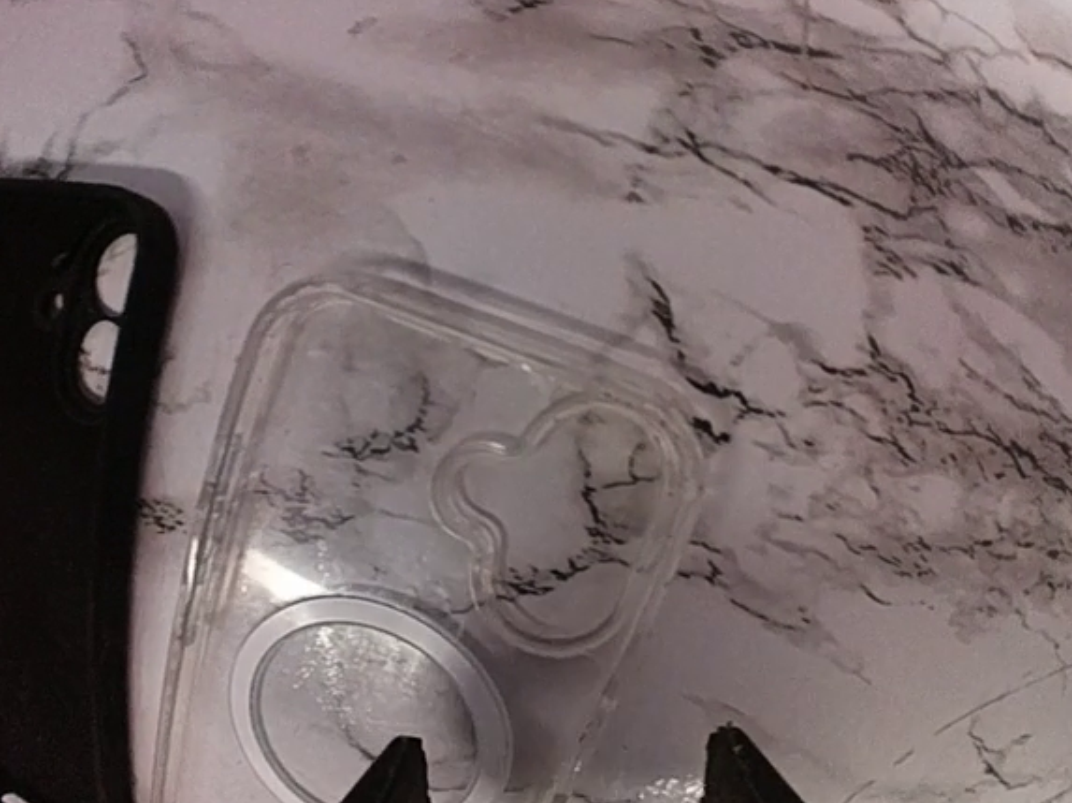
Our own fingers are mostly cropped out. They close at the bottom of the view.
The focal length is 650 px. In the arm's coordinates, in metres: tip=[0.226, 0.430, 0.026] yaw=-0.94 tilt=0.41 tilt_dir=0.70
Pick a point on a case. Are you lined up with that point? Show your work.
Case: at (453, 493)
Going straight down, the gripper lands at: (569, 728)
Offset right in the image ≈ -0.019 m
Offset up in the image ≈ 0.044 m
Image right, in the arm's axes = (cos(yaw), sin(yaw)) = (cos(-0.94), sin(-0.94)) = (0.590, -0.808)
Image up, in the arm's axes = (-sin(yaw), cos(yaw)) = (0.808, 0.590)
Move = offset right * image right + offset up * image up = -0.019 * (0.590, -0.808) + 0.044 * (0.808, 0.590) = (0.024, 0.041) m
Goal = tip + move = (0.226, 0.430) + (0.024, 0.041) = (0.250, 0.471) m
Distance to move = sqrt(0.024^2 + 0.041^2) = 0.048 m
Lined up (within 0.02 m)? 0.048 >= 0.02, so no
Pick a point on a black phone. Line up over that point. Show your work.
Black phone: at (72, 324)
Going straight down, the gripper lands at: (569, 728)
Offset right in the image ≈ -0.099 m
Offset up in the image ≈ 0.076 m
Image right, in the arm's axes = (cos(yaw), sin(yaw)) = (cos(-0.94), sin(-0.94)) = (0.590, -0.808)
Image up, in the arm's axes = (-sin(yaw), cos(yaw)) = (0.808, 0.590)
Move = offset right * image right + offset up * image up = -0.099 * (0.590, -0.808) + 0.076 * (0.808, 0.590) = (0.003, 0.125) m
Goal = tip + move = (0.226, 0.430) + (0.003, 0.125) = (0.229, 0.555) m
Distance to move = sqrt(0.003^2 + 0.125^2) = 0.125 m
Lined up before the move (within 0.02 m)? 0.125 >= 0.02, so no
